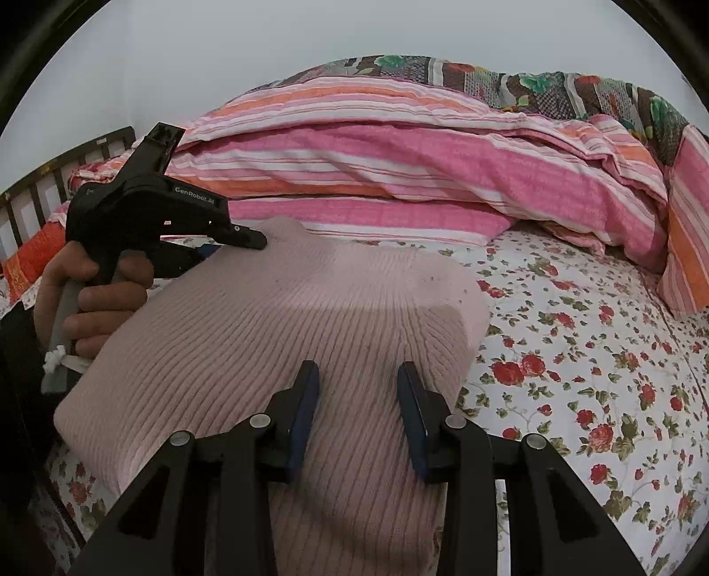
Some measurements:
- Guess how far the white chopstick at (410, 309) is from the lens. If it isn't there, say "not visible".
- not visible
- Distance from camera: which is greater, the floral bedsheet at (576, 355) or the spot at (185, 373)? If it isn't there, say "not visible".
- The floral bedsheet at (576, 355) is further away.
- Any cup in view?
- Nope.
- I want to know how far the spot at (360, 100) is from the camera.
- 30.1 centimetres from the camera.
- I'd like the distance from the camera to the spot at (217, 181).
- Roughly 39.3 centimetres.
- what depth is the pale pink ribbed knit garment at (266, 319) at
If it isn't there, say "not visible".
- Estimated at 15.3 centimetres.
